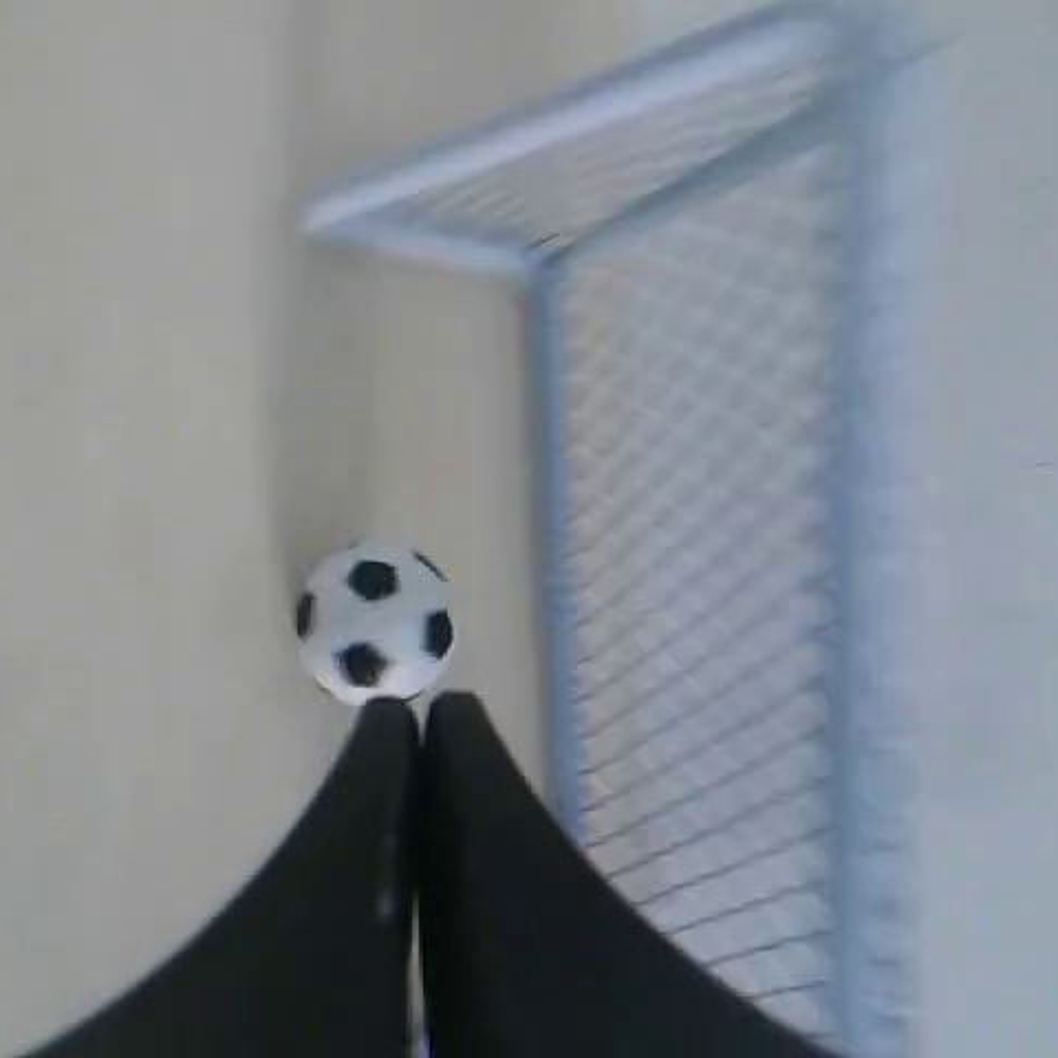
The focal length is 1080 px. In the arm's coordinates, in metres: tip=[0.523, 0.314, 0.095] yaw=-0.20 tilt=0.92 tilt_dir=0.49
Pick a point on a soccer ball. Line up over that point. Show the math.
Soccer ball: pixel (373, 624)
Spot straight below the gripper: (20, 733)
Error right in the picture ~ 0.051 m
Error up in the picture ~ 0.020 m
Picture right, in the arm's axes = (cos(yaw), sin(yaw)) = (cos(-0.20), sin(-0.20)) = (0.980, -0.199)
Picture up, in the arm's axes = (-sin(yaw), cos(yaw)) = (0.199, 0.980)
Move = error right * picture right + error up * picture up = 0.051 * (0.980, -0.199) + 0.020 * (0.199, 0.980) = (0.054, 0.009) m
Goal = tip + move = (0.523, 0.314) + (0.054, 0.009) = (0.577, 0.323) m
Length of the move = sqrt(0.054**2 + 0.009**2) = 0.055 m
Lined up already (within 0.02 m)? 0.055 >= 0.02, so no
